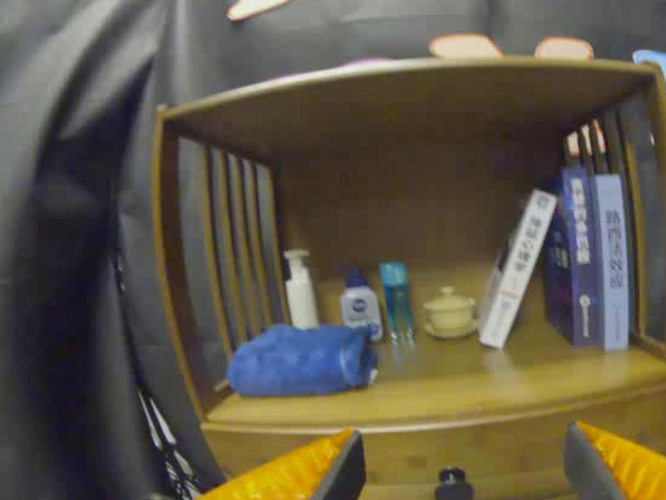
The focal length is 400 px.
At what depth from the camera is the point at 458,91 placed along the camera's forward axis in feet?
1.32

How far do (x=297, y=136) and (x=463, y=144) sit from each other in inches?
11.73

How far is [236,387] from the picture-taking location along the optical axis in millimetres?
443

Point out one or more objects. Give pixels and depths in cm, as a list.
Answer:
- saucer (451,312): 56.7 cm
- slim teal bottle (396,301): 60.7 cm
- rolled blue towel (300,363): 43.2 cm
- white book (518,267): 48.6 cm
- wooden cabinet (432,402): 36.4 cm
- white pump bottle (300,288): 64.1 cm

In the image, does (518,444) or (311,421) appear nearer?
(518,444)

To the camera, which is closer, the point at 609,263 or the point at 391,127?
the point at 609,263

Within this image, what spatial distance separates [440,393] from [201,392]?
0.868 feet

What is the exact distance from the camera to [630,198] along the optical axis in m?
0.38

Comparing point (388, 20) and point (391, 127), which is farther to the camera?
point (388, 20)

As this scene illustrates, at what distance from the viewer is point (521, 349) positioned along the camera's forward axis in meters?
0.47

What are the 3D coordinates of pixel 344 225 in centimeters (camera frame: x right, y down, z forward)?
(1.9, -4.9, 71.0)

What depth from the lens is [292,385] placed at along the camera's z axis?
42.7cm

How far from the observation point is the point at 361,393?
16.53 inches

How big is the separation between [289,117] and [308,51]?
42.1 centimetres

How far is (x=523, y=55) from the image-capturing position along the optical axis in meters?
0.66

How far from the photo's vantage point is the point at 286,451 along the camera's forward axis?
0.36 meters

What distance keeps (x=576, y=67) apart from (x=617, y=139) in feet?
0.53

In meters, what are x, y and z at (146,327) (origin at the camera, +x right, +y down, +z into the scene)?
(-0.404, 0.166, 0.756)
